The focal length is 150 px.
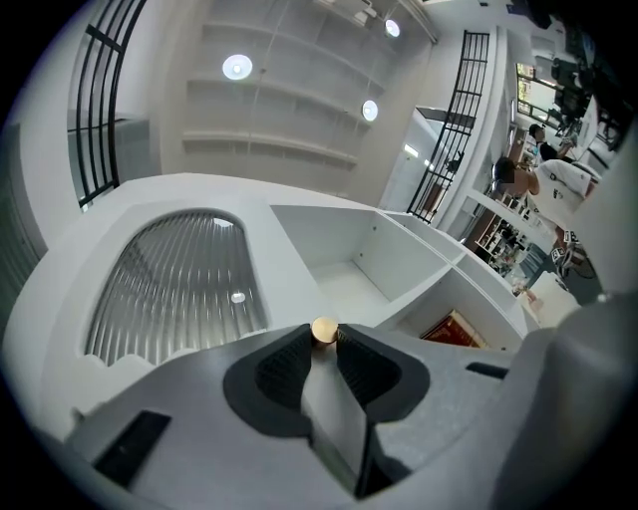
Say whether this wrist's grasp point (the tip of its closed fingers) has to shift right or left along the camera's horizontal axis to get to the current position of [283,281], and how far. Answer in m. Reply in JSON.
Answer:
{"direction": "left", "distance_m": 0.045}

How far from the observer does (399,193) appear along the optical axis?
189.60 inches

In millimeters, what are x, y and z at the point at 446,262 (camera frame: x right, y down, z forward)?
(337, 27, 338)

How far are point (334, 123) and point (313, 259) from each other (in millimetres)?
4891

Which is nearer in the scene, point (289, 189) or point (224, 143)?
point (289, 189)

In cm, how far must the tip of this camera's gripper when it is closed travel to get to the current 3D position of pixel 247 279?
9.5

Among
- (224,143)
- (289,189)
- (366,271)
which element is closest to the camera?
(366,271)

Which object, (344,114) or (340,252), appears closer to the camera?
(340,252)

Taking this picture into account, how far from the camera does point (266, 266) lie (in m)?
0.152

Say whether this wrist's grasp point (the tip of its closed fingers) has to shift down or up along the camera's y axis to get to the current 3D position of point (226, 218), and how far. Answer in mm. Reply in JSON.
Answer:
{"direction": "up", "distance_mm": 110}

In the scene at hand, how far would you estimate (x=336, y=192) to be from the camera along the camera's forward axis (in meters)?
5.157

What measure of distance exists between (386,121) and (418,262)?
5.597 m

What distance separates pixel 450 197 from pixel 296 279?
430.6 cm

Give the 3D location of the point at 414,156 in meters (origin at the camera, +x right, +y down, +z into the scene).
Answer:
(3.192, -3.294, 4.173)

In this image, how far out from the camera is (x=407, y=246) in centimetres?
43.7

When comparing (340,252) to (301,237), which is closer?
(301,237)

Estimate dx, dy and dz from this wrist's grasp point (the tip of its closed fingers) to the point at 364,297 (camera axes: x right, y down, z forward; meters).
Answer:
(0.140, 0.102, 0.386)

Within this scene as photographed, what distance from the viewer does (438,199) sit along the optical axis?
3.477 m

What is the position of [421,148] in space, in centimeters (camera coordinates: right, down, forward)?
(349.3, -363.3, 406.8)

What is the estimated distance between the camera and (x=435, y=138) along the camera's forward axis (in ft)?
12.858

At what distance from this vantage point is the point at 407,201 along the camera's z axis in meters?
4.996

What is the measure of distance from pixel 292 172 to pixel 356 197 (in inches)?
96.37

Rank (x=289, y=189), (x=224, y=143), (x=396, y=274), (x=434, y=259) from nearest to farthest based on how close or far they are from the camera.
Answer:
(x=434, y=259) → (x=396, y=274) → (x=289, y=189) → (x=224, y=143)

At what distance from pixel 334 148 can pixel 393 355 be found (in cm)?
521.2

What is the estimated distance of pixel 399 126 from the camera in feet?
11.732

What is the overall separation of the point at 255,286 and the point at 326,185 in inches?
206.10

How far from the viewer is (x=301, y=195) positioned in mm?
1315
